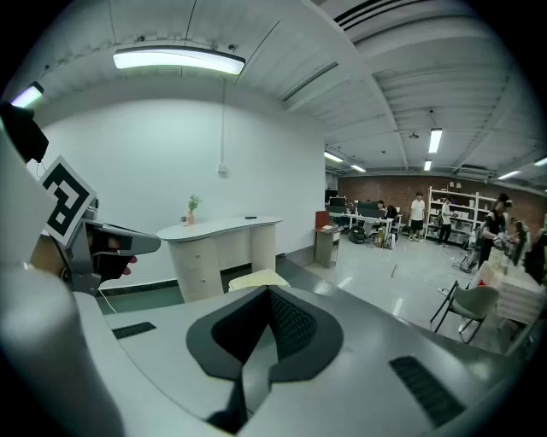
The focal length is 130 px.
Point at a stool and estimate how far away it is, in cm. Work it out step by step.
Position in the image: (255, 279)
Endpoints: (229, 282), (281, 277)
Span in the image = sqrt((281 - 229)^2 + (282 - 277)^2) = 52 px
Actual span: about 37.3 cm
Depth = focal length * actual span / span in the image = 130 * 37.3 / 52 = 93.2 cm
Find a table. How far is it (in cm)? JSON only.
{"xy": [217, 228], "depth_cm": 99.1}
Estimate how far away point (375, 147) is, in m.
2.55
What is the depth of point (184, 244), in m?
0.80
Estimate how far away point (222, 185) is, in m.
1.38
